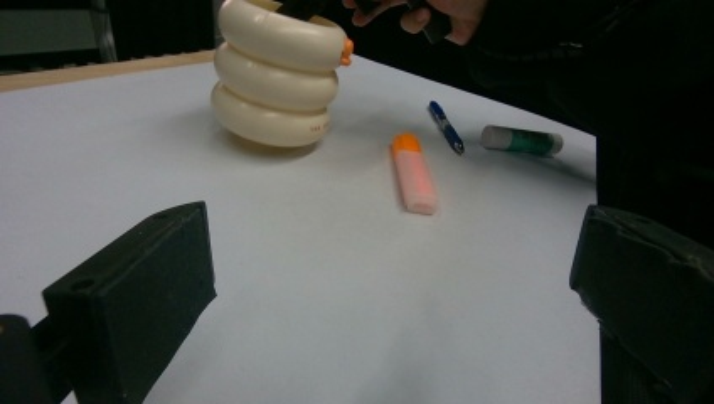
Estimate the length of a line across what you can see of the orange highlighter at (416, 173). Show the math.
True size ≈ 2.9 cm
Endpoints: (395, 180), (428, 170)
Size in the image = √((428 - 395)² + (180 - 170)²) = 34 px
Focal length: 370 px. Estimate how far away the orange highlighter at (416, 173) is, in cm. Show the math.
Depth = focal length × true size / size in the image = 370 × 2.9 / 34 = 31.6 cm
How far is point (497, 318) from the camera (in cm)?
21.2
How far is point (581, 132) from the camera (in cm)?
54.9
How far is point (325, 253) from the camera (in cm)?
23.2
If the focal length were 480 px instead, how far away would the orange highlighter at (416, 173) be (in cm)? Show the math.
Depth = focal length × true size / size in the image = 480 × 2.9 / 34 = 40.9 cm
